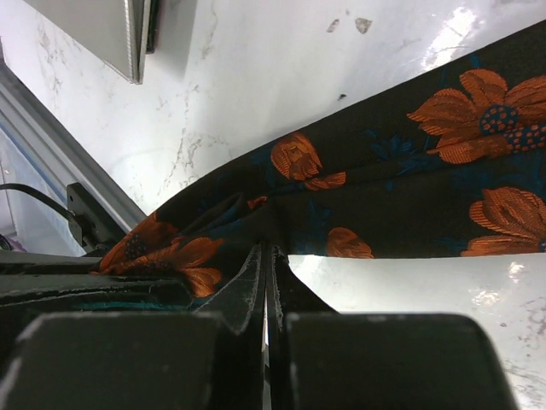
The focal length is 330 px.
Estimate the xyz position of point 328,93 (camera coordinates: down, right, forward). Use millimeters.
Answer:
(-45, 23, 132)

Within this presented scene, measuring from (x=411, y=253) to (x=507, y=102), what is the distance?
5.7 centimetres

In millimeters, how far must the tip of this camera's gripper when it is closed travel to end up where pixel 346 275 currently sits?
40

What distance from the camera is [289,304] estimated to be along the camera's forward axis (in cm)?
8.3

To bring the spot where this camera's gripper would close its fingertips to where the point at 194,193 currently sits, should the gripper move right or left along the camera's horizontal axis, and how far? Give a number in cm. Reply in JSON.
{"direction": "left", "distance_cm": 3.3}

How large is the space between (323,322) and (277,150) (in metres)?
0.12

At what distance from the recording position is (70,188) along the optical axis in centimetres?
31.6

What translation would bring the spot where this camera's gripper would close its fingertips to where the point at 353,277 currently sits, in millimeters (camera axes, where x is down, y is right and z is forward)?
(12, 40, 6)

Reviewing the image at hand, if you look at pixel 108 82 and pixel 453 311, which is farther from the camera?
pixel 108 82

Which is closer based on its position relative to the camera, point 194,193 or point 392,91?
point 392,91

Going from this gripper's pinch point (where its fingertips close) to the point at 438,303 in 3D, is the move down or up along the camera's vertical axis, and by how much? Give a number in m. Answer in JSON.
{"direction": "down", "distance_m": 0.019}

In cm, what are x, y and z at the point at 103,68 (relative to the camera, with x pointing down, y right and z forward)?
(-9.5, -11.6, 22.9)

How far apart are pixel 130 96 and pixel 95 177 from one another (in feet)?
0.36

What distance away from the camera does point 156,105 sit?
0.20 metres

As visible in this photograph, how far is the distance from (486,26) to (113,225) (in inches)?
11.50

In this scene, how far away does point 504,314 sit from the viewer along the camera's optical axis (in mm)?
119

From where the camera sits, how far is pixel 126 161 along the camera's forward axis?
0.824 feet

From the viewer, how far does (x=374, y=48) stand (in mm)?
116

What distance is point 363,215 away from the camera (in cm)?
12.8

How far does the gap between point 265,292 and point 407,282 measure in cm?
7.4

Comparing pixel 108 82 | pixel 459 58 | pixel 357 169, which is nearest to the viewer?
pixel 459 58

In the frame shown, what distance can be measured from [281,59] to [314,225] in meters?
0.07

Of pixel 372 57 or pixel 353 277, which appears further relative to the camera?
pixel 353 277

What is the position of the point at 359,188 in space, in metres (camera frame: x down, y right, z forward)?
(-0.007, 0.033, 0.125)

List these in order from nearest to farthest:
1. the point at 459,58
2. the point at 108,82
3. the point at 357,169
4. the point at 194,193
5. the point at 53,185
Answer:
the point at 459,58 → the point at 357,169 → the point at 194,193 → the point at 108,82 → the point at 53,185

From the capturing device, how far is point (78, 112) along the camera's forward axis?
27.6 centimetres

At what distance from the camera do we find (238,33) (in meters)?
0.15
